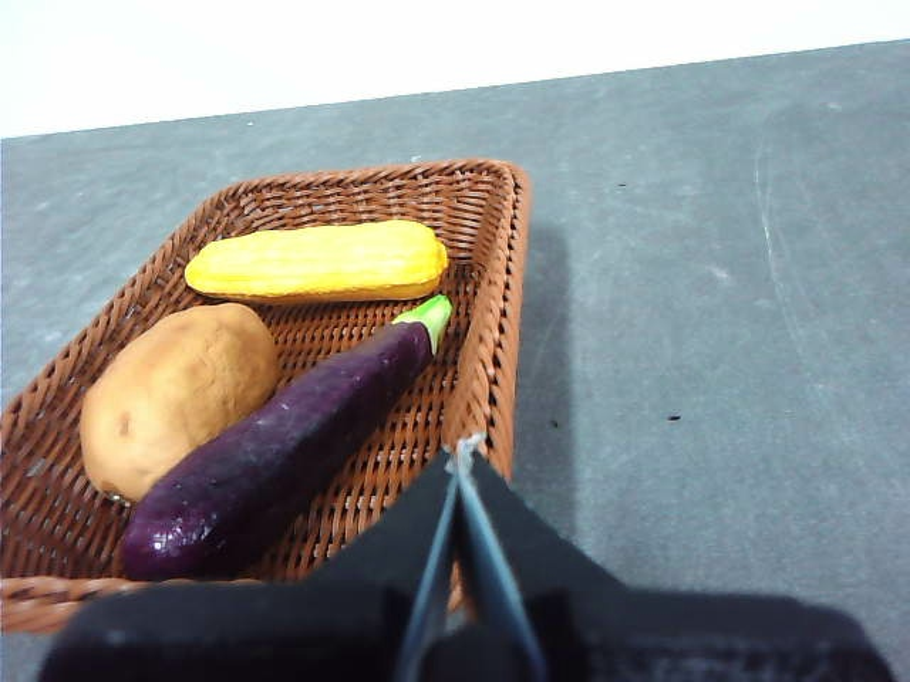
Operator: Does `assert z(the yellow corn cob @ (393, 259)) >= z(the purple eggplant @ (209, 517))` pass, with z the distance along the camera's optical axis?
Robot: Yes
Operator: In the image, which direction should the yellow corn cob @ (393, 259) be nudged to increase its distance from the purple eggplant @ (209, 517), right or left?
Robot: Right
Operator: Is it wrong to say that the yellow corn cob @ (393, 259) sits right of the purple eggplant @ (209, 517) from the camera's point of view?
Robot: No
